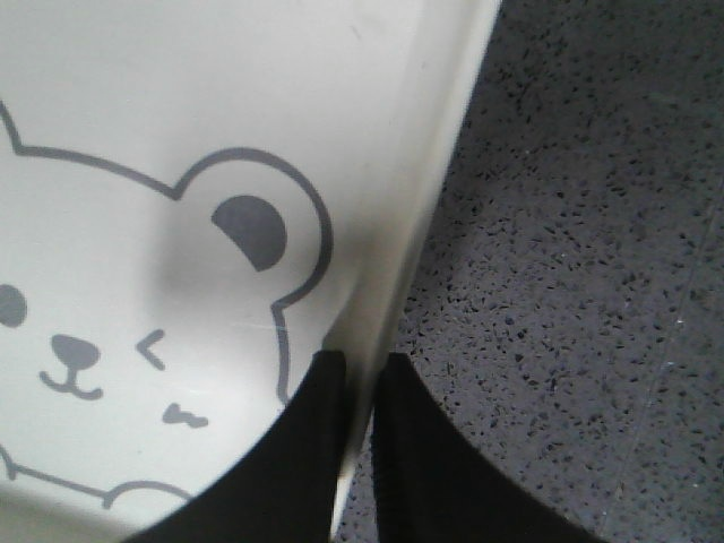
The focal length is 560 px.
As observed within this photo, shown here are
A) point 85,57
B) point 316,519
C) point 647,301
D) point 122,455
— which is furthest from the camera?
point 647,301

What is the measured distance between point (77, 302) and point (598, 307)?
167 mm

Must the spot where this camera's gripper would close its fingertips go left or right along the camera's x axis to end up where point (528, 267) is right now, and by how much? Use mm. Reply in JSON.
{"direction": "right", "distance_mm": 60}

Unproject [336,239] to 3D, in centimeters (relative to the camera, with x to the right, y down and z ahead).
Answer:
(-0.6, -0.3, 12.6)

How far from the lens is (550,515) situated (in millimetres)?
63

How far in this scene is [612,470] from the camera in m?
0.205

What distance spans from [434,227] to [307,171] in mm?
92

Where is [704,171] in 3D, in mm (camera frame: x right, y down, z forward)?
(119, -29, 198)

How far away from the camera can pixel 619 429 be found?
0.204 m

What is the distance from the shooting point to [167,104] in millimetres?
121

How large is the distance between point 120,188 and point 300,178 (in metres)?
0.041

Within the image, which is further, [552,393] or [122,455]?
[552,393]

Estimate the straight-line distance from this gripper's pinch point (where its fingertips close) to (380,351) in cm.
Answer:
1.1

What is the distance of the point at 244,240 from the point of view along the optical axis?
12.7 cm

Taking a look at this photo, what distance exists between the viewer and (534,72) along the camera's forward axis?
0.200m

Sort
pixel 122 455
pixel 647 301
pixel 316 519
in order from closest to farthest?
pixel 316 519 < pixel 122 455 < pixel 647 301

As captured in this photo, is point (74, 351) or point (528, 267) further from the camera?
point (528, 267)

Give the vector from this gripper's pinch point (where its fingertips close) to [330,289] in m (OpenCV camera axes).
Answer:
(-0.007, -0.022, 0.007)

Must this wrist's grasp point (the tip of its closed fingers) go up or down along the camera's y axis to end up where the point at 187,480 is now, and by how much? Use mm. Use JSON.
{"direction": "down", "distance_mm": 26}

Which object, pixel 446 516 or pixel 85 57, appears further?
pixel 85 57

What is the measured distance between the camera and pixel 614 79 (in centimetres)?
19.9

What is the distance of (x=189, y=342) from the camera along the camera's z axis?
13.2cm

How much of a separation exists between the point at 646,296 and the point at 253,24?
0.533ft

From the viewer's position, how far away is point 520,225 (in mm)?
203

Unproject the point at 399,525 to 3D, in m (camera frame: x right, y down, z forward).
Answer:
(0.004, 0.032, 0.067)

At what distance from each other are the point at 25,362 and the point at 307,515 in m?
0.106

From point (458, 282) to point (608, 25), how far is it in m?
0.104
